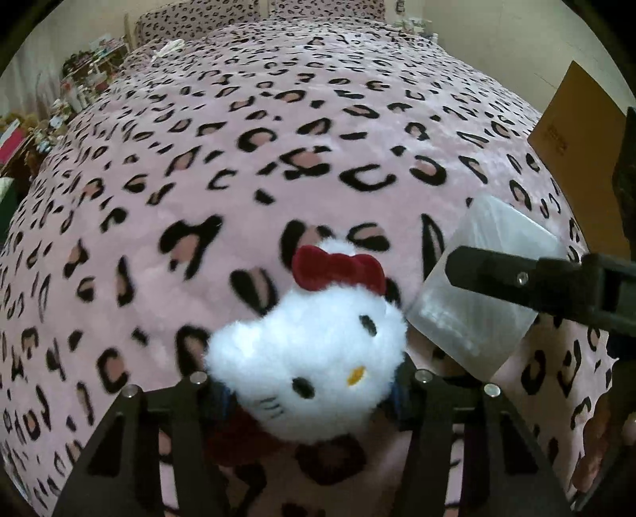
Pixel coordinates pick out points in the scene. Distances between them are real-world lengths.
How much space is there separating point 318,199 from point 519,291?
4.86 inches

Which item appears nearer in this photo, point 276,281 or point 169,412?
point 169,412

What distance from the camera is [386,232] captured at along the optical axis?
0.462 ft

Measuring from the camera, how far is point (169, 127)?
21.4 cm

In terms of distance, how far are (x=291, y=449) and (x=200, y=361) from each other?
6.6 centimetres

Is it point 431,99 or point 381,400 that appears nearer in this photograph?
point 381,400

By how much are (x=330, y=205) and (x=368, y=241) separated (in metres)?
0.03

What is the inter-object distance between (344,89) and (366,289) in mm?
274

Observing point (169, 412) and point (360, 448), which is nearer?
point (169, 412)

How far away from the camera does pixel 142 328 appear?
0.387 ft

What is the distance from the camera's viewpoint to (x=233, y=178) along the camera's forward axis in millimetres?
165

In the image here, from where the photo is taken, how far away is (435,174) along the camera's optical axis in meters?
0.16

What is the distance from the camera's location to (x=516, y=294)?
2.63 inches

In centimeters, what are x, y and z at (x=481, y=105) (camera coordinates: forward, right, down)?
(24.6, 26.2, -24.6)

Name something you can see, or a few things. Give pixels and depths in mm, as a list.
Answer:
- bed (278, 131): 193 mm

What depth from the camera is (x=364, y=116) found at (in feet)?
0.67

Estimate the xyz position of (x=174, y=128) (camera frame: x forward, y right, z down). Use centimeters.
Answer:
(21.1, -15.4, -15.5)

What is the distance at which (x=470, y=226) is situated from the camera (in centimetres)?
9.9
